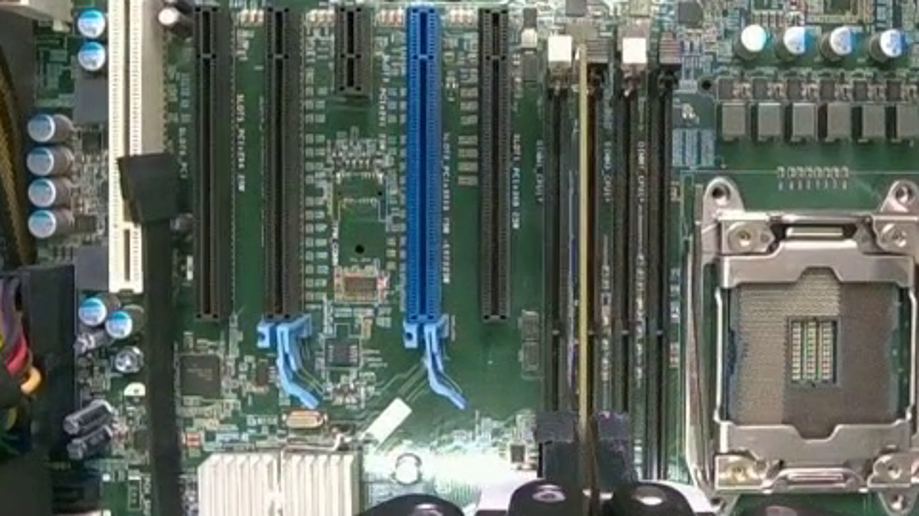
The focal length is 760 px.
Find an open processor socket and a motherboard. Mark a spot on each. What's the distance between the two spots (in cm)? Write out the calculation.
Open processor socket: pixel (816, 350), depth ≈ 22.6 cm
Motherboard: pixel (367, 293), depth ≈ 22.3 cm
Gap across the image ≈ 13.5 cm
Depth gap = 22.6 − 22.3 = 0.3 cm
Distance = √(gap across the image² + depth gap²) = √(13.5² + 0.3²) = 13.5 cm
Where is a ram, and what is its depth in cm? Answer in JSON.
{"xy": [583, 257], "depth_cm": 21.7}
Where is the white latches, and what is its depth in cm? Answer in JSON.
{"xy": [558, 48], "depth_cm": 20.4}
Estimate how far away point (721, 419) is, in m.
0.223
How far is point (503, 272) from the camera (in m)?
0.221
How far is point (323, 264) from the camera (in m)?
0.223
